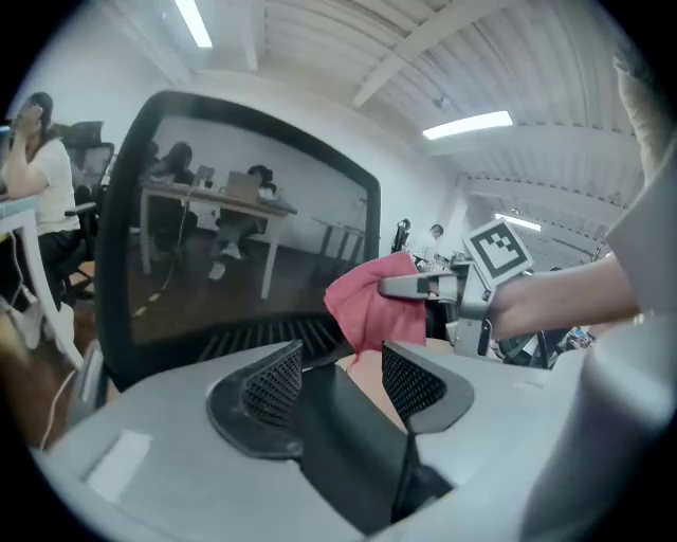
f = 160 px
The cloth at [364, 301] is how far from the camera in cm? Round it. Tell me briefly.
Answer: It's roughly 21 cm from the lens.
How far would I have to move to get from the spot at [372, 145] to the cloth at [364, 301] in a straight line in cm? Round it. Tell me briefly.
Answer: ~301 cm
What's the z-distance of the spot at [385, 322] from the camera in cm? Round it. Tell me briefly.
Answer: Its depth is about 21 cm.
Which is the far one, the spot at [374, 160] or the spot at [427, 266]? Tell me briefly.
Answer: The spot at [374, 160], by depth.
Depth check: which is nearer the camera, the spot at [372, 145] or the spot at [275, 139]? Tell me briefly.
Answer: That would be the spot at [275, 139].
Measure the spot at [430, 263] to the spot at [315, 145], straight line. In cm, please. Round it. Tell me briefly.
Answer: roughly 227 cm
I'm wondering how far the spot at [427, 266] is from the spot at [385, 322]. In cm, please. Round it. Tell me briefly.
Answer: I'd say 221 cm.
